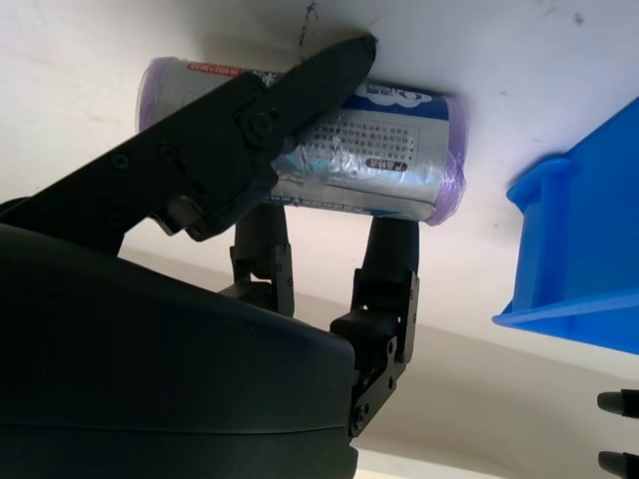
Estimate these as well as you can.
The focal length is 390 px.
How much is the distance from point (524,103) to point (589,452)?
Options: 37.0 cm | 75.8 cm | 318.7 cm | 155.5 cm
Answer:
75.8 cm
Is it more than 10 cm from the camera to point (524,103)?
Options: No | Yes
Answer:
Yes
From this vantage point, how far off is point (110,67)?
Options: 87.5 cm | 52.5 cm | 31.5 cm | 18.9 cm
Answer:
18.9 cm
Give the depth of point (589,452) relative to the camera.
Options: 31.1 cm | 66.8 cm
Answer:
66.8 cm
